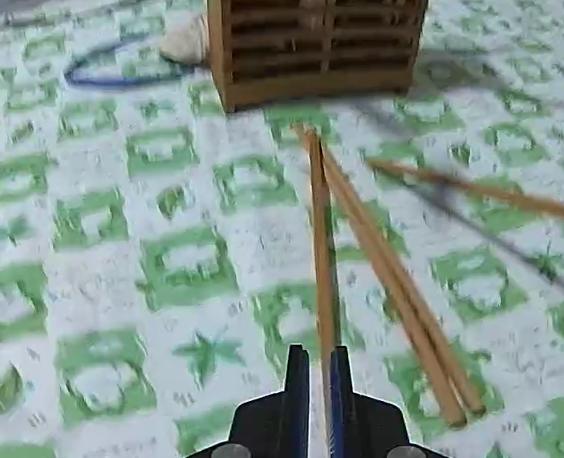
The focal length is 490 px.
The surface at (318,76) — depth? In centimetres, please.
32.8 cm

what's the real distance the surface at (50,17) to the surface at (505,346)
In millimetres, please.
512 mm

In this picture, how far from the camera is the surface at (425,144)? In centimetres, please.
31.4 cm

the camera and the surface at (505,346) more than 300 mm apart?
No

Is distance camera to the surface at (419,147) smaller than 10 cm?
No

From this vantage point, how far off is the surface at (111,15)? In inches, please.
17.5 in

